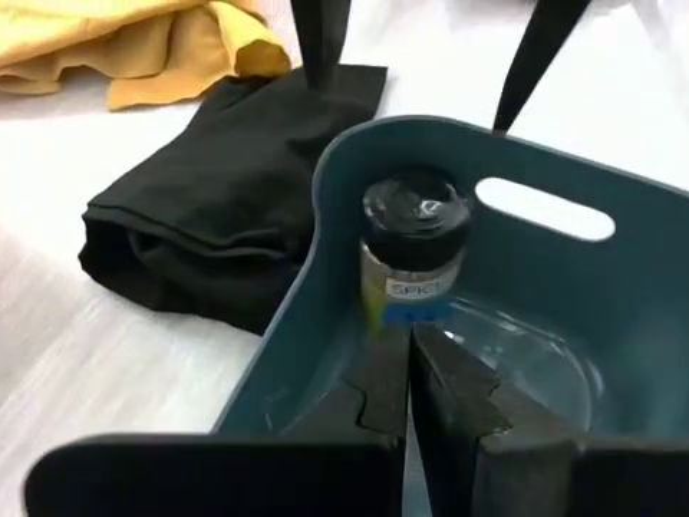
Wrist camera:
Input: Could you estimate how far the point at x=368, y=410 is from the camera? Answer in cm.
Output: 6.4 centimeters
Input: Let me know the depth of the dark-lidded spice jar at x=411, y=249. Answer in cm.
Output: 19.0 centimeters
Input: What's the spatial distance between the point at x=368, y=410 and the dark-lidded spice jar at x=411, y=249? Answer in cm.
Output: 13.1 centimeters
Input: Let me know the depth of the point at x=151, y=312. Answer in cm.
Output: 29.0 centimeters
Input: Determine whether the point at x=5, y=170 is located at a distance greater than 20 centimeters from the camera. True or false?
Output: true
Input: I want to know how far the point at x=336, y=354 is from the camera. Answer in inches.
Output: 9.8 inches
